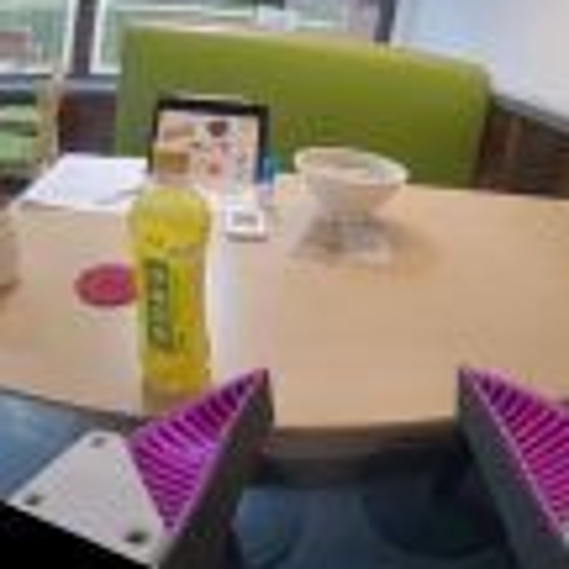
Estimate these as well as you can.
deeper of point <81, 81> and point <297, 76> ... Point <81, 81>.
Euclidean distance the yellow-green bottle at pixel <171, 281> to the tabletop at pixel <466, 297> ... 0.44 m.
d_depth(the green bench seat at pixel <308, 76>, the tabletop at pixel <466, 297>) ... 0.78 m.
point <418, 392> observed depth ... 0.45 m.
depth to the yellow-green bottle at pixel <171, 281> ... 0.37 m.
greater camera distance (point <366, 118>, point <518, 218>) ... Point <366, 118>.
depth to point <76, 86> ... 2.82 m.
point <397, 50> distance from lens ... 1.44 m.
